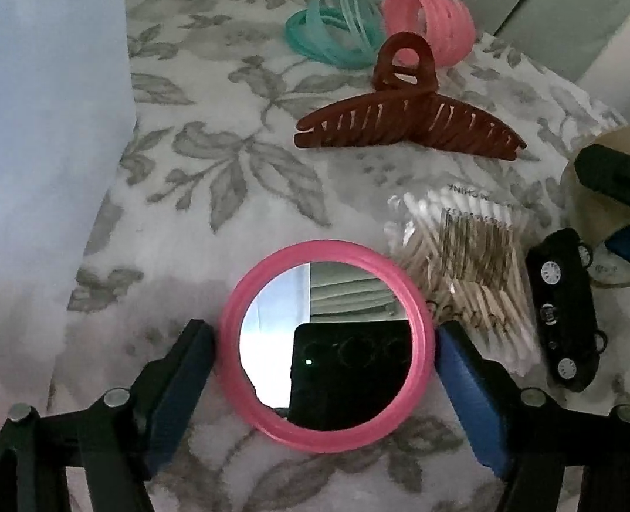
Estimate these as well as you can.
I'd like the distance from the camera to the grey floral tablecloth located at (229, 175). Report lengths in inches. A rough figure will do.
around 6 in
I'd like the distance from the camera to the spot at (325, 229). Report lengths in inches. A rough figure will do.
around 6 in
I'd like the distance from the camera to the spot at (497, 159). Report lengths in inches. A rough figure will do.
around 7 in
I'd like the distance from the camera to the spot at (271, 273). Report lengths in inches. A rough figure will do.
around 5 in
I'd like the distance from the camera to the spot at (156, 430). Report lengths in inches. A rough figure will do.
around 3 in
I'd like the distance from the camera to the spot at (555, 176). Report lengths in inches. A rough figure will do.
around 8 in
